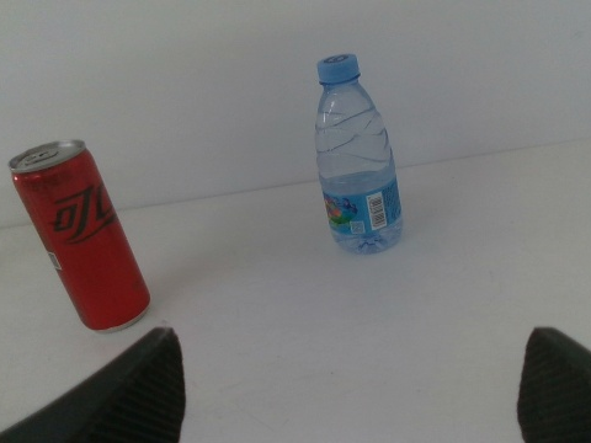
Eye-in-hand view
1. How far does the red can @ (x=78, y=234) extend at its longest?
approximately 0.155 m
